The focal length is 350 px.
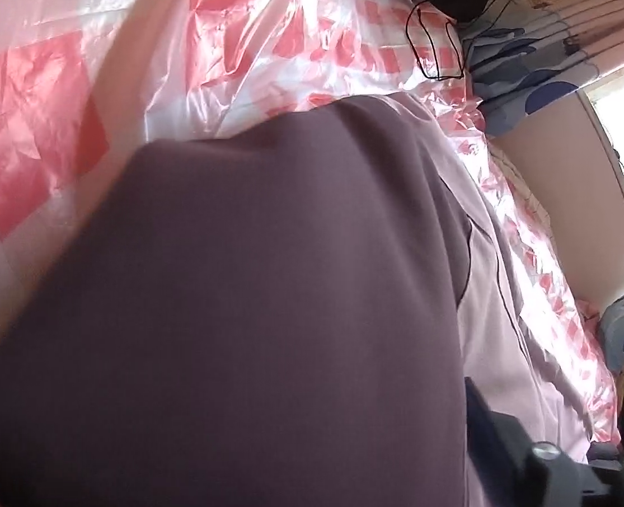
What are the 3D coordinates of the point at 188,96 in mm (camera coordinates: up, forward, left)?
(73, 140, 57)

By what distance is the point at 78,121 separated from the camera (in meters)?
0.096

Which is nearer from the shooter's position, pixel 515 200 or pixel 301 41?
pixel 301 41

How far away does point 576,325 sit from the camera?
32.94 inches

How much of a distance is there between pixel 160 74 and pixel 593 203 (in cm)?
134.1

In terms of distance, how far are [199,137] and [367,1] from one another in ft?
1.958

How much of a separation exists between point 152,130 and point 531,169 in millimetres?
1207

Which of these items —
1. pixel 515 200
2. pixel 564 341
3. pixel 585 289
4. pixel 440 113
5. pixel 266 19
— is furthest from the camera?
pixel 585 289

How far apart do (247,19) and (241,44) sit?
1.7cm

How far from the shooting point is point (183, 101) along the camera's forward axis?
0.454 ft

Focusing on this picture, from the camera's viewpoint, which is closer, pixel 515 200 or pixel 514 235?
pixel 514 235

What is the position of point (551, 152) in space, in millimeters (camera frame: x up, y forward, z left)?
(373, 929, -787)

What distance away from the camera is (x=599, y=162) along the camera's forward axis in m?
0.858

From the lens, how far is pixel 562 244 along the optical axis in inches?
41.56

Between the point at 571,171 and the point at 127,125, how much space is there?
1276 millimetres

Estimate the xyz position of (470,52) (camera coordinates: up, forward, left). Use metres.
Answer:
(0.617, 0.826, -0.443)

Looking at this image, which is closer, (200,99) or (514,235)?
(200,99)

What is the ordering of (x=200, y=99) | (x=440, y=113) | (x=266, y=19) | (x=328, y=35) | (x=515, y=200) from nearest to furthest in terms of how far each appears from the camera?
(x=200, y=99)
(x=266, y=19)
(x=328, y=35)
(x=440, y=113)
(x=515, y=200)

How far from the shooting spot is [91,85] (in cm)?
9.6

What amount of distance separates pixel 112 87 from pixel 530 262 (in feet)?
3.021

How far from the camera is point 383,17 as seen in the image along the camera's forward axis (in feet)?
1.915

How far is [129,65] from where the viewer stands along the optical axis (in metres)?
0.108

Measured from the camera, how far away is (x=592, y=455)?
21.02 inches
